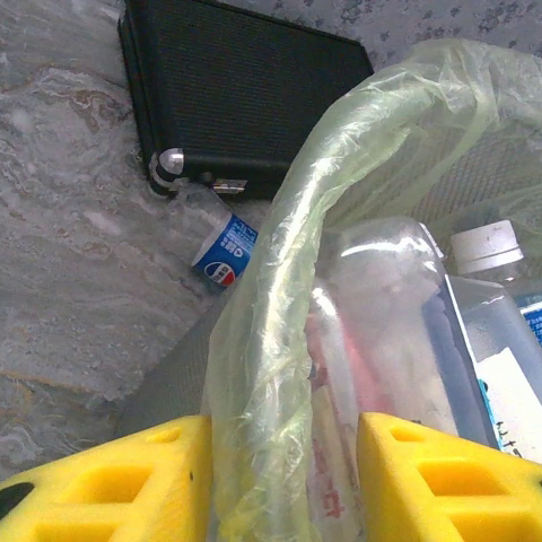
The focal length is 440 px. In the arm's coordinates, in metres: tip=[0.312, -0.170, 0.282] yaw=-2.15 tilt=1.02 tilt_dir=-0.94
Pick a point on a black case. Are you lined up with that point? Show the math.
Black case: pixel (233, 85)
Spot straight below the gripper: (88, 480)
Error right in the image ~ 0.056 m
Error up in the image ~ 0.337 m
Image right, in the arm's axes = (cos(yaw), sin(yaw)) = (cos(-2.15), sin(-2.15)) = (-0.547, -0.837)
Image up, in the arm's axes = (-sin(yaw), cos(yaw)) = (0.837, -0.547)
Move = error right * image right + error up * image up = 0.056 * (-0.547, -0.837) + 0.337 * (0.837, -0.547) = (0.251, -0.231) m
Target = tip + move = (0.312, -0.170) + (0.251, -0.231) = (0.563, -0.401) m
Length of the move = sqrt(0.251**2 + (-0.231)**2) = 0.341 m
Lined up (within 0.02 m)? 0.341 >= 0.02, so no
